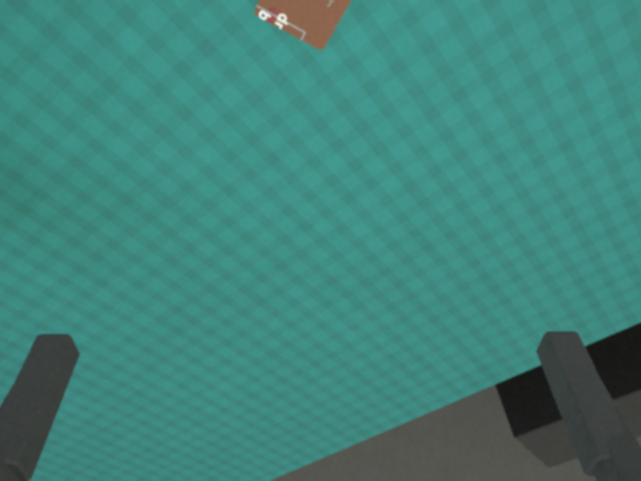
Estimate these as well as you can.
real distance the surface at (377, 281) to the surface at (446, 233) ... 8.6 cm
the surface at (229, 381) / the surface at (257, 303) distance ... 14.3 cm
distance from camera to the surface at (103, 187) ... 43.9 cm
the surface at (229, 381) depth ... 63.2 cm
